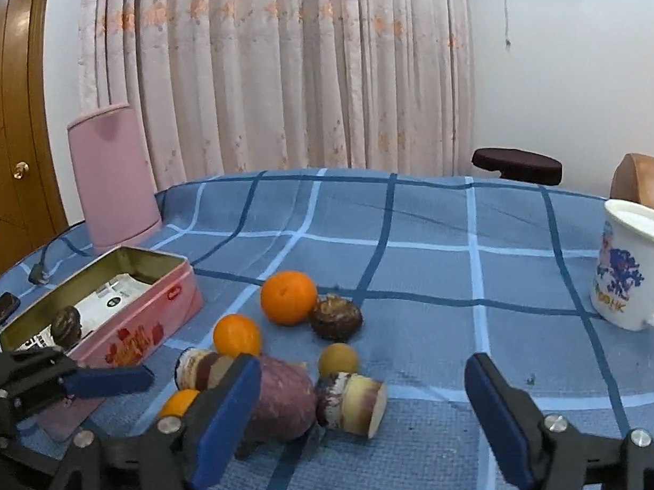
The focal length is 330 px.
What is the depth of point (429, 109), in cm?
194.7
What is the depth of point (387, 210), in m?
0.409
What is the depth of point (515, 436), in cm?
6.9
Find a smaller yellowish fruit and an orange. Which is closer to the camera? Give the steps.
Smaller yellowish fruit: pixel (336, 359), depth ≈ 19.5 cm
Orange: pixel (289, 294), depth ≈ 24.4 cm
Compare the depths: 19.5 < 24.4
Closer: smaller yellowish fruit
